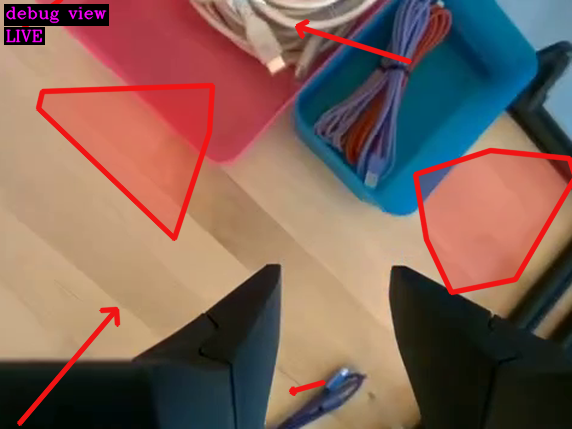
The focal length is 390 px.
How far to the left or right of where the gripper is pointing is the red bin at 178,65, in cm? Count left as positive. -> 11.5
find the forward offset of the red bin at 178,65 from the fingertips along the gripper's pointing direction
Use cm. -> 25.3
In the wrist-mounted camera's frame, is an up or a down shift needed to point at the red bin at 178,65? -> up
